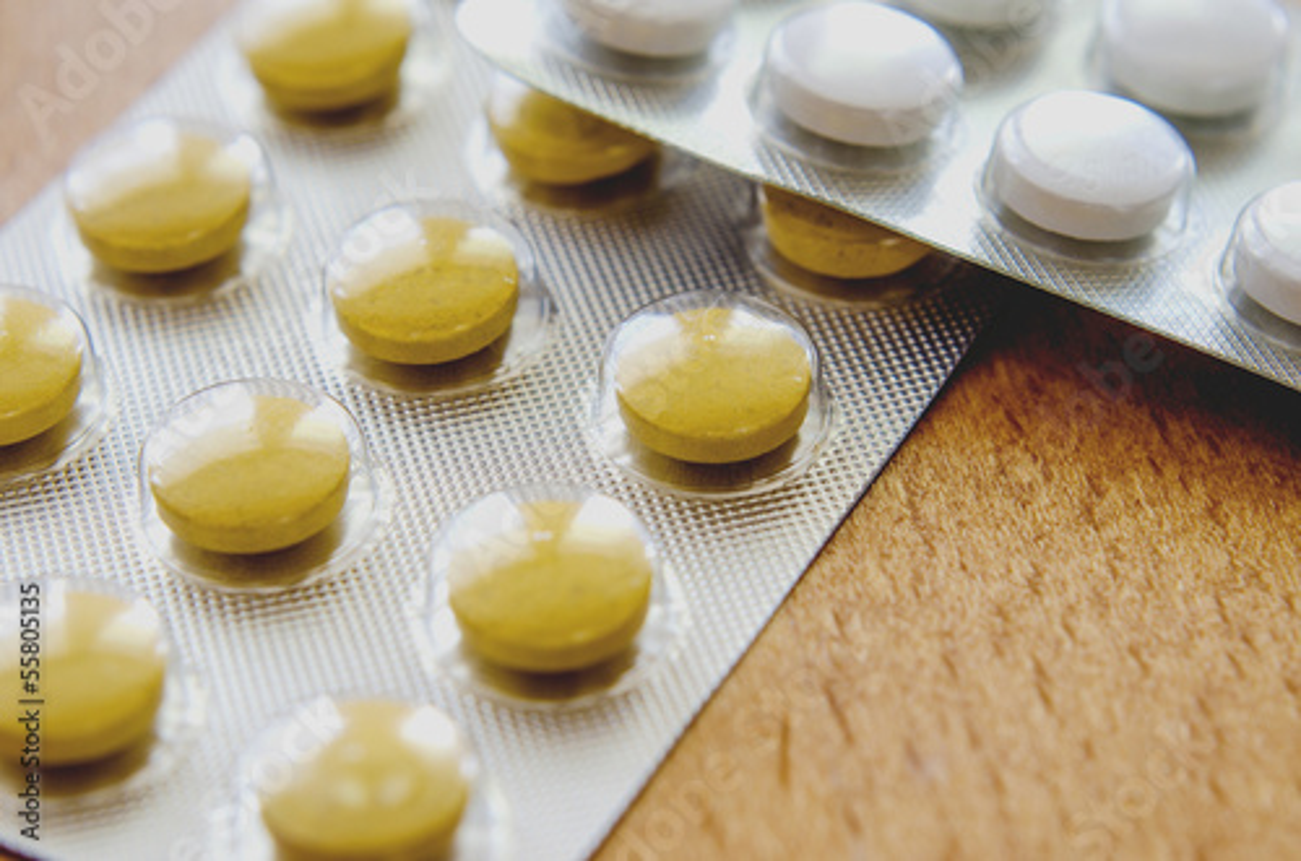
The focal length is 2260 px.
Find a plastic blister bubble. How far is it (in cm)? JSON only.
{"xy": [511, 568], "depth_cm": 8.7}
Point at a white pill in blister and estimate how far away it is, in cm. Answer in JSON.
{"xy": [1088, 167], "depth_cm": 9.7}
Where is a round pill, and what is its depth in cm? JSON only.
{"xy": [550, 581], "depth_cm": 8.6}
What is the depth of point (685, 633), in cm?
8.9
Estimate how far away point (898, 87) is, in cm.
10.0
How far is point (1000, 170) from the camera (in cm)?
9.9
